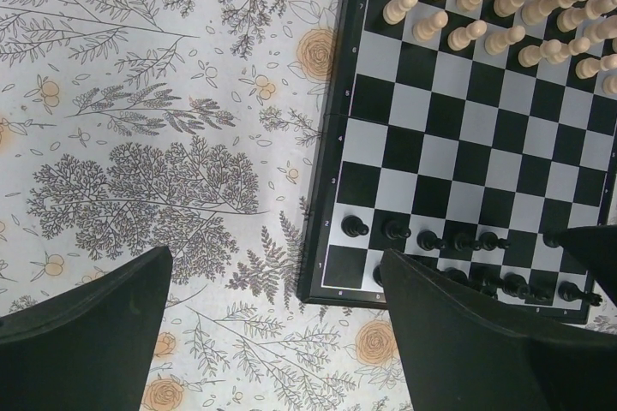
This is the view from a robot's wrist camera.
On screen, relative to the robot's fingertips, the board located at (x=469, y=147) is higher.
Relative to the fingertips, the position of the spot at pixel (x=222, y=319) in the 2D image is lower.
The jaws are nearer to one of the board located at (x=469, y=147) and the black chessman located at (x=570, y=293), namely the board.
